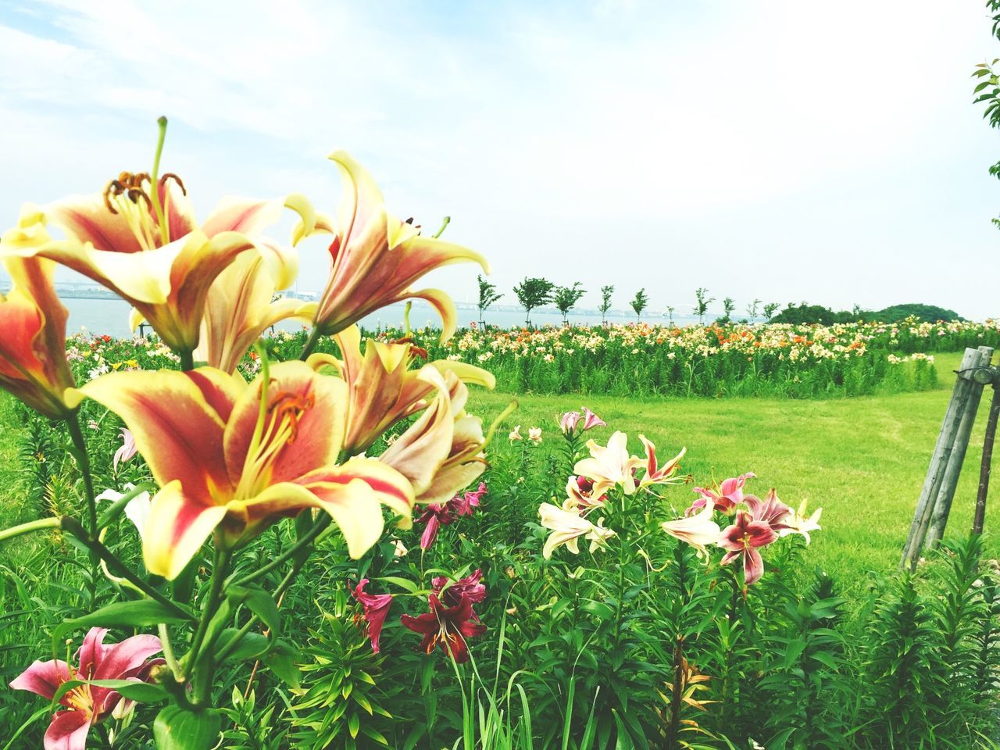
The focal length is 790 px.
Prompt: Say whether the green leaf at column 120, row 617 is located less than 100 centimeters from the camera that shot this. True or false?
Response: True

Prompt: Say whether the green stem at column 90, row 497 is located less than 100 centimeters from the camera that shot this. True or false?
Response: True

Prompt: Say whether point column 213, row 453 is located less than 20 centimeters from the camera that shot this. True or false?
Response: False

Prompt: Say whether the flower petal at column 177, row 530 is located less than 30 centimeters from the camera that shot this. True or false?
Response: False

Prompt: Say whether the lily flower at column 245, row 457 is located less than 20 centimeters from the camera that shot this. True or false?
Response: False

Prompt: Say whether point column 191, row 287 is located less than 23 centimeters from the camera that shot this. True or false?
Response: False

